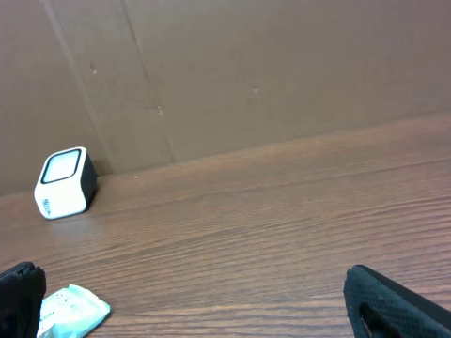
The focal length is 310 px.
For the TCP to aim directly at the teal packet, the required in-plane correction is 13.3 cm left and 19.9 cm down.
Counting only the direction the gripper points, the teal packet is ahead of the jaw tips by 15.4 cm.
